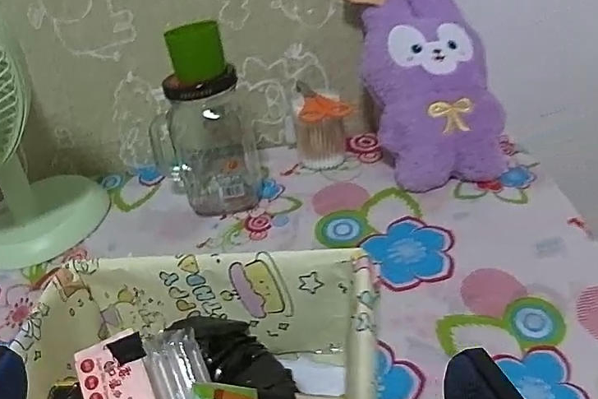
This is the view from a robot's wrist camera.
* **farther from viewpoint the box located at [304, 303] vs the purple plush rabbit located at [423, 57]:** The purple plush rabbit.
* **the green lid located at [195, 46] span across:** 4.9 cm.
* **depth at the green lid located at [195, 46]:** 43.9 cm.
